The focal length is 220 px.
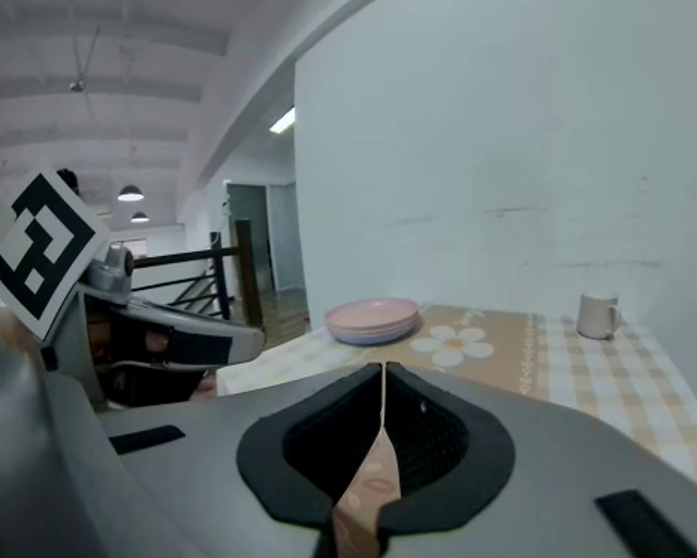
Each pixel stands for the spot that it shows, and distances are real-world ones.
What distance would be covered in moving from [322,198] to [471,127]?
0.711 meters

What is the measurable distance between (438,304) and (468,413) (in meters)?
0.686

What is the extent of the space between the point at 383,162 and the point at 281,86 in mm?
1259

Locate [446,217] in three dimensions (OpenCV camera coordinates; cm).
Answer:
(29.5, -18.4, 62.4)

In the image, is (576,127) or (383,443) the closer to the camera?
(383,443)

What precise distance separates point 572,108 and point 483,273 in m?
0.512

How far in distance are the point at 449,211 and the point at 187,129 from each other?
4996mm

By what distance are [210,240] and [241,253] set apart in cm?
152.2

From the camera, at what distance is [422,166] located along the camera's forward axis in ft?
2.106

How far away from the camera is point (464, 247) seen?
23.73 inches

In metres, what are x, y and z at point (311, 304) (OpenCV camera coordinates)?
(-0.200, 0.139, 1.240)

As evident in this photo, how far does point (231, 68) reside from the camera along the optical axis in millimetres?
1721

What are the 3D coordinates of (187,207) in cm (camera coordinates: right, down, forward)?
(-333.2, -137.3, 408.8)

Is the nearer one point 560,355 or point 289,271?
point 560,355

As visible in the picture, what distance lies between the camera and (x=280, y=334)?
2564 mm

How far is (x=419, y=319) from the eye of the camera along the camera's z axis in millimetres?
615

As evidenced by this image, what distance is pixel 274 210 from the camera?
4.675m

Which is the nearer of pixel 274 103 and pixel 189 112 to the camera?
pixel 274 103

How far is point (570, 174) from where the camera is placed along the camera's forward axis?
352 millimetres

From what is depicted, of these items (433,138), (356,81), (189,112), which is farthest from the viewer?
(189,112)

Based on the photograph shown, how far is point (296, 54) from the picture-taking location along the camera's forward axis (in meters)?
0.974

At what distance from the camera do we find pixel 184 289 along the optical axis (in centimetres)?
286.0

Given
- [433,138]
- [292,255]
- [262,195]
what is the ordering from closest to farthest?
[433,138]
[262,195]
[292,255]
